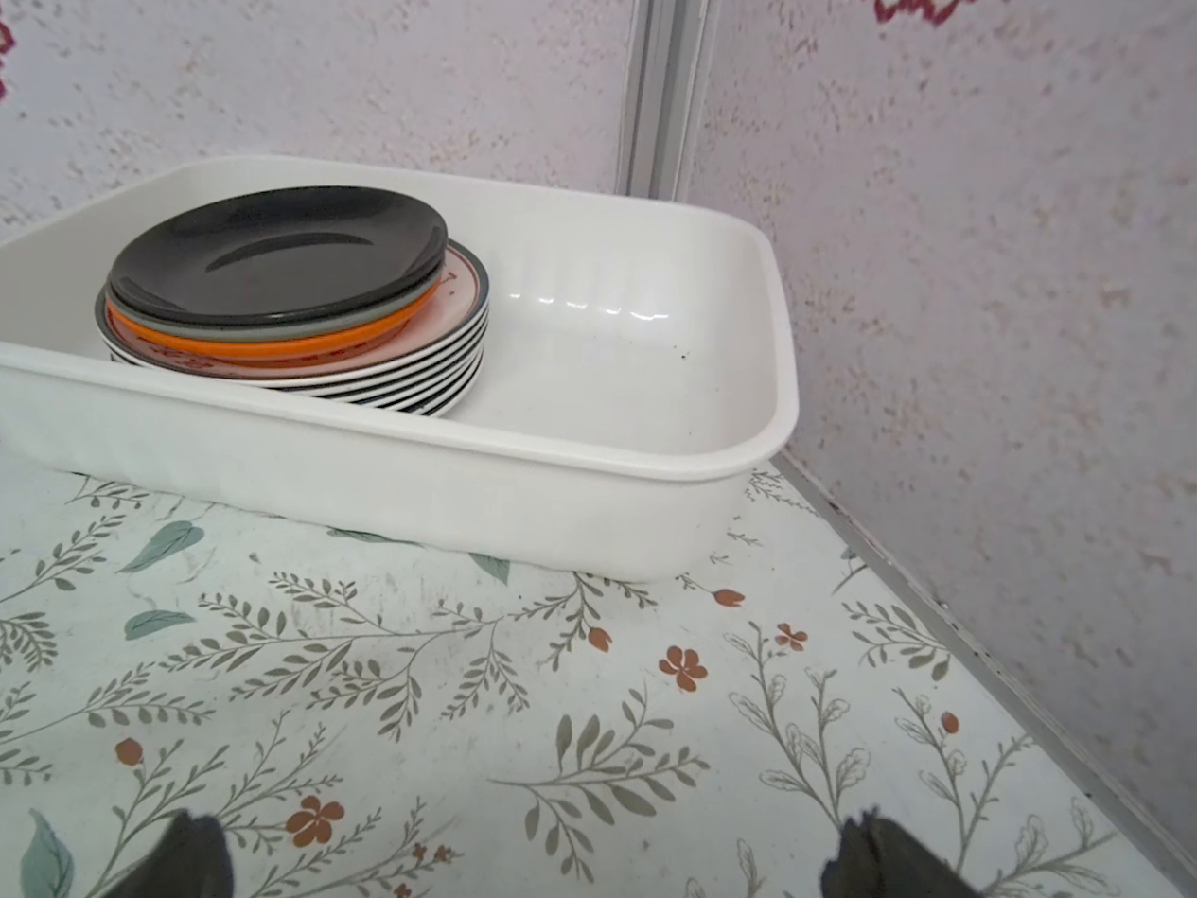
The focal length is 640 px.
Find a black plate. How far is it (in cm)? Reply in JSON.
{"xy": [309, 251], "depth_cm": 31.9}
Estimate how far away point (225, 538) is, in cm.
26.2
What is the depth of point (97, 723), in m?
0.201
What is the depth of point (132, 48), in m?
0.358
